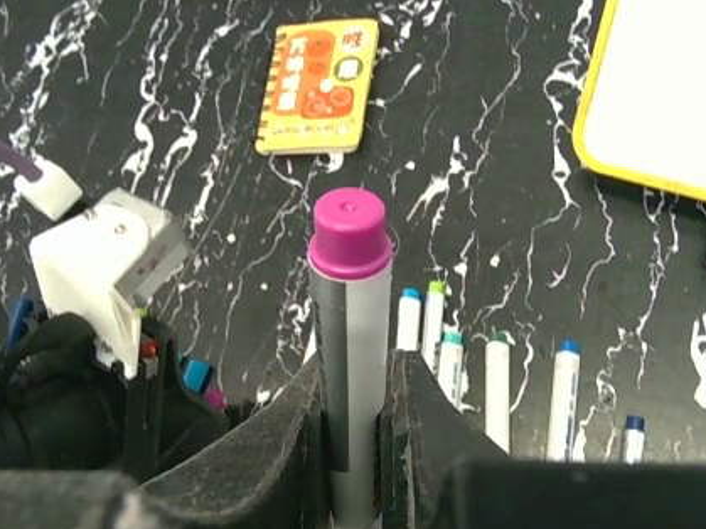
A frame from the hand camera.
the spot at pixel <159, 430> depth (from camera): 12.7 in
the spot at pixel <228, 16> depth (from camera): 21.8 in
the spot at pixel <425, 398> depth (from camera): 4.2 in
